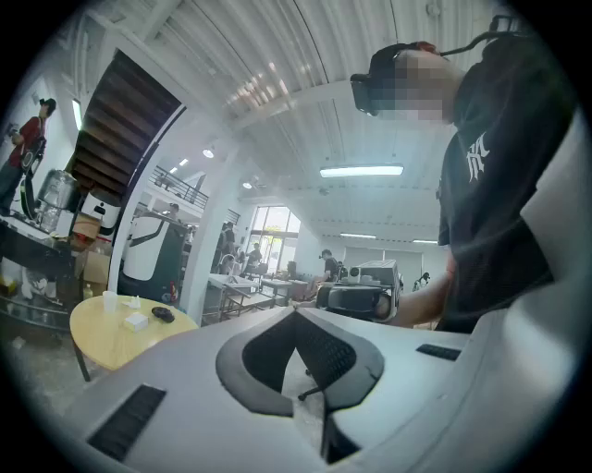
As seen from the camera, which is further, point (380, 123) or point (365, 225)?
point (365, 225)

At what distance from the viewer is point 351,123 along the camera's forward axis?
54.68 inches

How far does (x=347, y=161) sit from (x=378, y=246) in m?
4.67

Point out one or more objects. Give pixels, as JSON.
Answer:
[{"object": "round yellow table", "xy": [110, 345]}, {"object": "small white box", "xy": [135, 321]}, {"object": "white cup", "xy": [108, 302]}]

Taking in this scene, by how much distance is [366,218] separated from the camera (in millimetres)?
3869

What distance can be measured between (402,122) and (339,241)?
17.011 feet

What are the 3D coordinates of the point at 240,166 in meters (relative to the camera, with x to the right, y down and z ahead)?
(-0.814, -1.013, 1.849)

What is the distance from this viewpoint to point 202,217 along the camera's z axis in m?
1.58

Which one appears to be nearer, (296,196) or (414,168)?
(414,168)

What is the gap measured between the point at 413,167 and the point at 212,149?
6.59 m

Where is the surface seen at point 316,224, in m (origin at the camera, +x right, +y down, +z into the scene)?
(0.733, -0.393, 5.035)

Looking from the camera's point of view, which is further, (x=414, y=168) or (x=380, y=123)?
(x=414, y=168)

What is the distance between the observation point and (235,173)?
1775 millimetres

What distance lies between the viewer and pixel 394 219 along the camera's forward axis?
11.482ft

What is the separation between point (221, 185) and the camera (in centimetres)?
162.7

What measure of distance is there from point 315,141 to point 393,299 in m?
2.20

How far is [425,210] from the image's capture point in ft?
8.60

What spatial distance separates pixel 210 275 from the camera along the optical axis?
1.64 metres
